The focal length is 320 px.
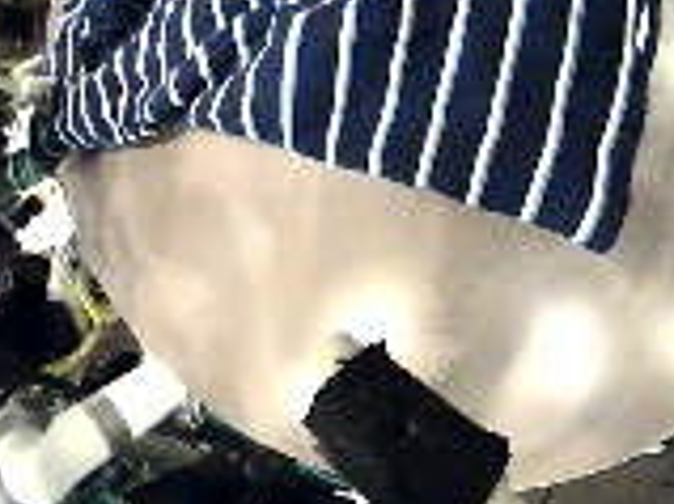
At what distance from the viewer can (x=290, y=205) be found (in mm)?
223

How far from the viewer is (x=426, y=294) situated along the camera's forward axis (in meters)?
0.198

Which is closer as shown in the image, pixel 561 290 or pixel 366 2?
pixel 366 2

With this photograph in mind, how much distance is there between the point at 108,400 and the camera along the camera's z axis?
375 mm

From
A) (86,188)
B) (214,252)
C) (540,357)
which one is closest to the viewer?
(540,357)

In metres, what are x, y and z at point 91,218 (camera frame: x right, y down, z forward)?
(-0.344, -0.046, 0.372)

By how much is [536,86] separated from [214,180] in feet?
0.756

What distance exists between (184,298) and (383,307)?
0.216 meters

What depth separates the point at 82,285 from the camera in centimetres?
126.4

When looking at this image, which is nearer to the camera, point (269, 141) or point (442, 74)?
point (442, 74)

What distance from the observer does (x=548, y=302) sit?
165 mm

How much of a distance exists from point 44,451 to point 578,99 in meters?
0.599

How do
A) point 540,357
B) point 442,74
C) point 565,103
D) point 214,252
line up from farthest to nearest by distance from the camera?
point 214,252 > point 540,357 > point 442,74 > point 565,103

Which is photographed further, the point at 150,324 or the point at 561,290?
the point at 150,324

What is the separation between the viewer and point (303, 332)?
0.824 feet

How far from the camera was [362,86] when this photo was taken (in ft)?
0.499

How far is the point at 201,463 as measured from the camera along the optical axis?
49.7 centimetres

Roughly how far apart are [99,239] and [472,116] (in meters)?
0.462

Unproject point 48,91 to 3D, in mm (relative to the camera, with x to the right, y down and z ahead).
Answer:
(-359, -203, 276)

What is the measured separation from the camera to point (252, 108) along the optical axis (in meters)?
0.170

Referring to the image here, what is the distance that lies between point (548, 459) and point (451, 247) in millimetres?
181

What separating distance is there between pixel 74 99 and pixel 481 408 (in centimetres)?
46.1

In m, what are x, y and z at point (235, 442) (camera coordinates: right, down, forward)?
(-0.164, 0.322, 0.473)
